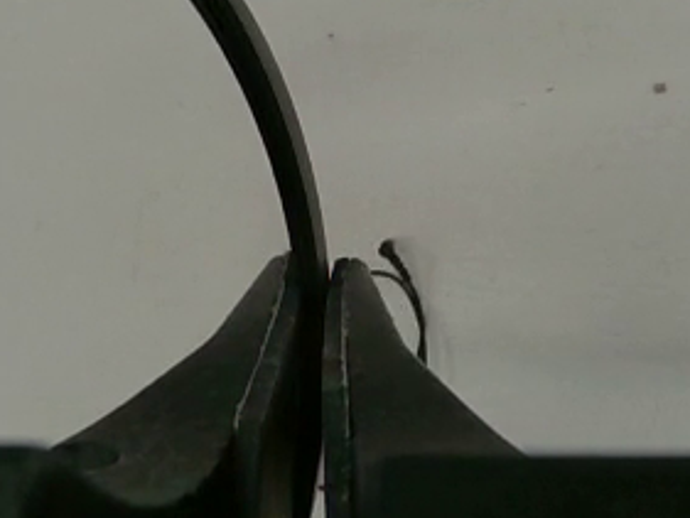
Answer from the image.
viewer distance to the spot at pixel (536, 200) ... 46.2 cm.
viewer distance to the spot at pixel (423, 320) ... 48.5 cm.
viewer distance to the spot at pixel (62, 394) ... 63.9 cm.
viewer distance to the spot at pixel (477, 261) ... 47.5 cm.
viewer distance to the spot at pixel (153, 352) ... 59.7 cm.
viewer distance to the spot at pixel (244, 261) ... 56.8 cm.
